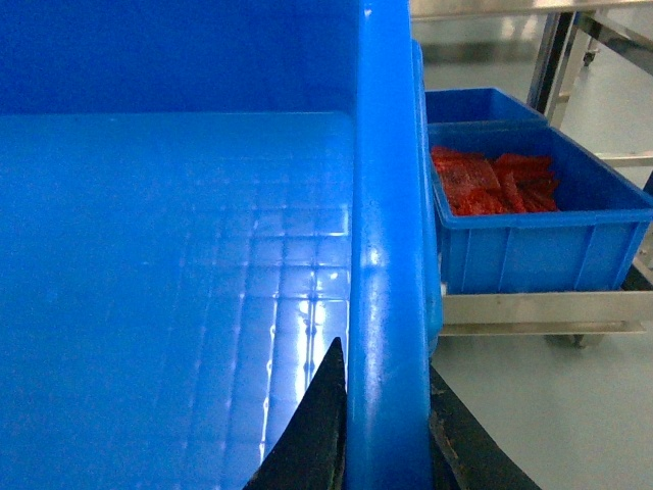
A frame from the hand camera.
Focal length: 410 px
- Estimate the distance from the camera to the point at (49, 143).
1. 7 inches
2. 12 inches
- 2
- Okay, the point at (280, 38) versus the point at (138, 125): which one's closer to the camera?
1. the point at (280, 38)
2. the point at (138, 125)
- 1
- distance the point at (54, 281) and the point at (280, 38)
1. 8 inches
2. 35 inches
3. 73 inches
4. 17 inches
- 1
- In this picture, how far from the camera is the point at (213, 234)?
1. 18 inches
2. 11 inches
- 2
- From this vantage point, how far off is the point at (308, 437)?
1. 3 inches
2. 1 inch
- 1
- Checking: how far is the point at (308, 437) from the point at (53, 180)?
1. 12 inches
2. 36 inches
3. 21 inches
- 1
